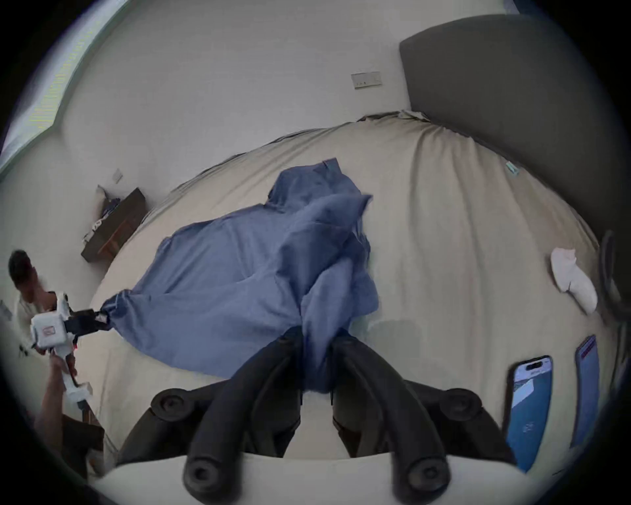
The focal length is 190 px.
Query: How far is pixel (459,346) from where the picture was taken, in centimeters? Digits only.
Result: 14.2
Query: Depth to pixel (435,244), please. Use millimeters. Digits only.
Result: 232
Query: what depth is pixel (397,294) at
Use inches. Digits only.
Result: 8.1
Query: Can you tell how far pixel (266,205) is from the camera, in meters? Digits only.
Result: 0.398
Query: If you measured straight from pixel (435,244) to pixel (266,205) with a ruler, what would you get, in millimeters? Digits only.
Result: 340
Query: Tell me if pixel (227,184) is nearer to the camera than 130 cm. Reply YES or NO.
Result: YES
